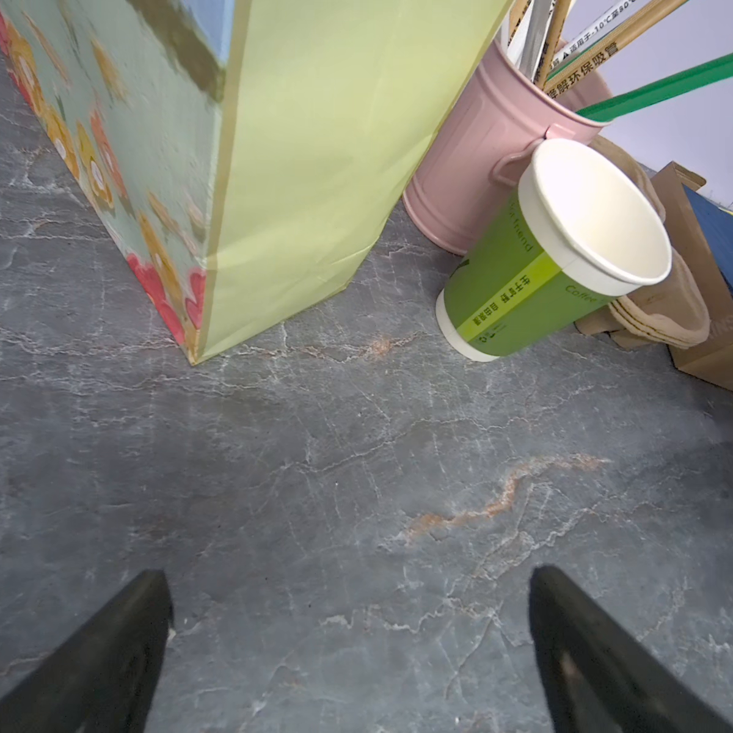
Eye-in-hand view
If you read the image row by row starting at the top edge, which of the green cup at (x=572, y=245) or the pink cup at (x=503, y=115) comes up first? -> the pink cup
As the wrist camera sees it, which direction, left or right, takes the gripper away from contact with the pink cup at (x=503, y=115)? -> left
Measuring in pixels up from the bottom edge of the photo, is the green cup at (x=572, y=245) at a lesser height than the pink cup at (x=503, y=115)? -> yes
